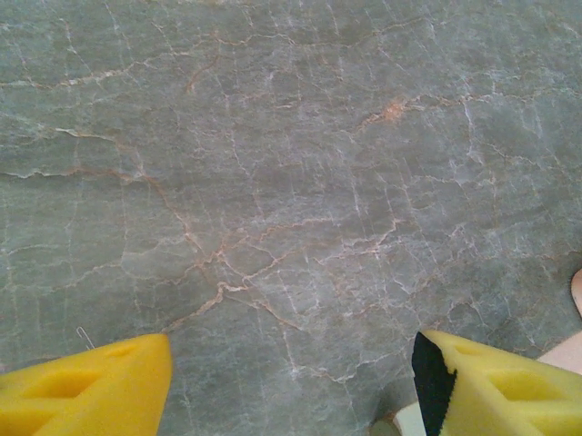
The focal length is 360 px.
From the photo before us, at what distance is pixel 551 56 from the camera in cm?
29.3

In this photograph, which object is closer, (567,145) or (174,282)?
(174,282)

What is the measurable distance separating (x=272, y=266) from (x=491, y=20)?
265mm

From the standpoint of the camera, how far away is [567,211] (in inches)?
10.20

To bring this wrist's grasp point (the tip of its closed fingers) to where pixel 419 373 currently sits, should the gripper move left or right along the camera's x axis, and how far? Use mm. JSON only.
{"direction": "right", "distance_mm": 32}

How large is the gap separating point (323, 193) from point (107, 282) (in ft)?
0.377

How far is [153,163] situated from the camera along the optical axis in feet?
0.562

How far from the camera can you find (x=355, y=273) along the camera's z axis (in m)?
0.193

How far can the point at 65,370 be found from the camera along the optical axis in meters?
0.073

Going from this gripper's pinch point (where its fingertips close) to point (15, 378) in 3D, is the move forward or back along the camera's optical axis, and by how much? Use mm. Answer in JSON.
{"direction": "back", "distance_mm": 25}

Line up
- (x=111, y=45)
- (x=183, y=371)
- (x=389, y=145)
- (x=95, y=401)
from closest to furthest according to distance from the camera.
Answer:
(x=95, y=401) → (x=183, y=371) → (x=111, y=45) → (x=389, y=145)

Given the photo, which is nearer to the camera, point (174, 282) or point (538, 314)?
point (174, 282)

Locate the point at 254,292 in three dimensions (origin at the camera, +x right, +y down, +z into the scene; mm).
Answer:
(-16, 36, 174)

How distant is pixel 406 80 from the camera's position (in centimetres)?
23.5

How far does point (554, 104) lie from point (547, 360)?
0.639 ft

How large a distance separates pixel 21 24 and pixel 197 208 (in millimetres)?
118

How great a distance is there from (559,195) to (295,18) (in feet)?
0.741

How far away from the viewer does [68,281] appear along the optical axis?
15.0 centimetres

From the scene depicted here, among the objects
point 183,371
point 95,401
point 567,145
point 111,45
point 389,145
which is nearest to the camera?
point 95,401

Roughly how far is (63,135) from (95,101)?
22 millimetres

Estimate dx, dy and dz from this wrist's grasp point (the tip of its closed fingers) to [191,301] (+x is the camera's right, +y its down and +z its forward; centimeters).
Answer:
(-4.5, 0.3, 7.0)

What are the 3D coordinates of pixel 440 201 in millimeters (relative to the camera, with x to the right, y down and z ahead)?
(96, -11, 223)

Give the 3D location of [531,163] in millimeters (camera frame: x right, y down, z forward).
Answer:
(178, -41, 258)

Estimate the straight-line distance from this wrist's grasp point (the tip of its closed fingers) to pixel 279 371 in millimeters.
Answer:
85

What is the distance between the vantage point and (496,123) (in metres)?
0.254

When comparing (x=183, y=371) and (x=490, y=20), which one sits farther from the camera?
(x=490, y=20)

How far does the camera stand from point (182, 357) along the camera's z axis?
158 millimetres
